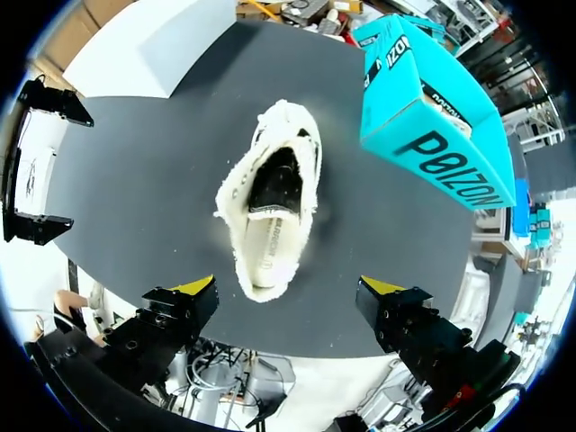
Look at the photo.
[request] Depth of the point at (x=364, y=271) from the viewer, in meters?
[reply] approx. 0.28 meters
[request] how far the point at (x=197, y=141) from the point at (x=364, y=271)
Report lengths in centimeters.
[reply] approx. 34 centimeters
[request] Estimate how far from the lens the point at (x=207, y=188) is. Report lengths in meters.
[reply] approx. 0.26 meters
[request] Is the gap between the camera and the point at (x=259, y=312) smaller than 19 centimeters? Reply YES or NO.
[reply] NO
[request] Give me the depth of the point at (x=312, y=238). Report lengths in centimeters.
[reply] approx. 27 centimeters
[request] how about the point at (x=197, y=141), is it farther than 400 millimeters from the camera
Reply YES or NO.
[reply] NO
